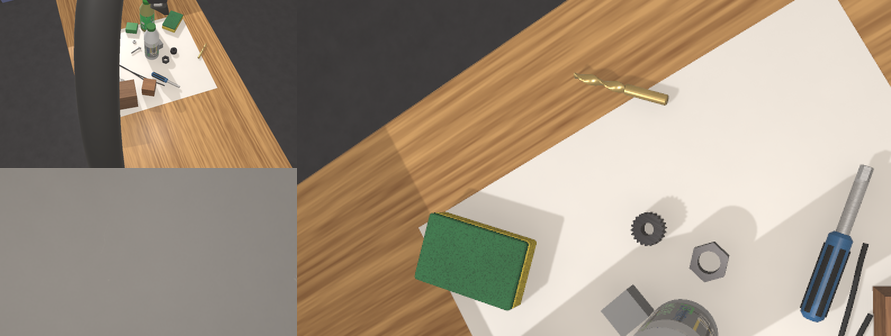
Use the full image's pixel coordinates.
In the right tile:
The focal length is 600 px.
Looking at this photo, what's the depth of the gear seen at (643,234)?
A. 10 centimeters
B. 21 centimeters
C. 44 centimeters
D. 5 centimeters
C.
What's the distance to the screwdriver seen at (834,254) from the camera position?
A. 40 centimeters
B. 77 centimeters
A.
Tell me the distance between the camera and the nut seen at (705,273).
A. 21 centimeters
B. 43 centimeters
B.
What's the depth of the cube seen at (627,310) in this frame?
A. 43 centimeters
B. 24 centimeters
A.
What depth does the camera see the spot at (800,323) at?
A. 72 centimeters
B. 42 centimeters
B.
